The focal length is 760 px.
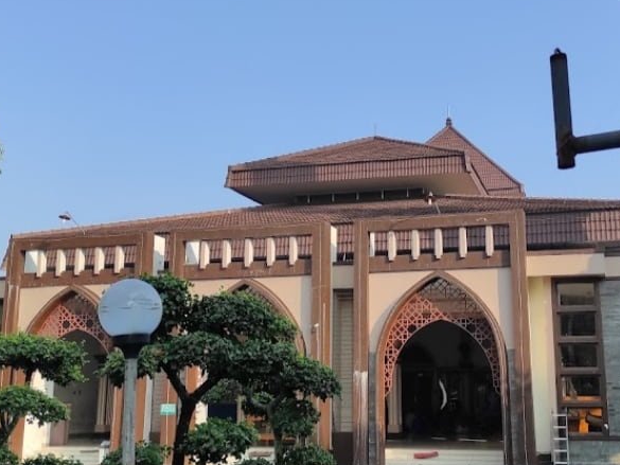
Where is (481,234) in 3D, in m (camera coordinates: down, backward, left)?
(0.04, -13.38, -3.08)

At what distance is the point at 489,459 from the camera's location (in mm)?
13185

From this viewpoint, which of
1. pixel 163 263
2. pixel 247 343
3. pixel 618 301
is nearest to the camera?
pixel 247 343

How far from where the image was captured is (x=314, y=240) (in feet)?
46.6

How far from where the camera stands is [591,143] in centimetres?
322

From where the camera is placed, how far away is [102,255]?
15621 millimetres

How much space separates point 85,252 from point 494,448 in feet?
29.5

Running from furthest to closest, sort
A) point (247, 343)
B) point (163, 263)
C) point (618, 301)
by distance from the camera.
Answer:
1. point (163, 263)
2. point (618, 301)
3. point (247, 343)

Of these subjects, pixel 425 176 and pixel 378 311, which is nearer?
pixel 378 311

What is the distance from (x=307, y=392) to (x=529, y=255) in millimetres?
8582

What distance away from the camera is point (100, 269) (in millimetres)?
15564

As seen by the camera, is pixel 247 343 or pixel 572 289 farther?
pixel 572 289

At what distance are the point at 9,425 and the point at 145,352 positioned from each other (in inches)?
50.7

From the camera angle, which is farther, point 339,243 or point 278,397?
point 339,243

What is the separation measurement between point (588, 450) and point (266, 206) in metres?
9.70

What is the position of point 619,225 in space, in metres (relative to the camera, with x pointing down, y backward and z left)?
(-0.14, -13.66, -5.76)

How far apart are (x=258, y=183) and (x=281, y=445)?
1244 cm

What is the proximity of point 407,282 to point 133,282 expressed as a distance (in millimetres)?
9610

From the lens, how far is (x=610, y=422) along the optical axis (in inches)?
494

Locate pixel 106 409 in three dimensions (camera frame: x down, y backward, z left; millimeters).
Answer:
(4319, -19074, 4931)

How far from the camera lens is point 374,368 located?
44.1ft

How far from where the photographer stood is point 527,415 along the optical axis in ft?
40.5

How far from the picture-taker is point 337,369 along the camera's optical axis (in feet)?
47.4
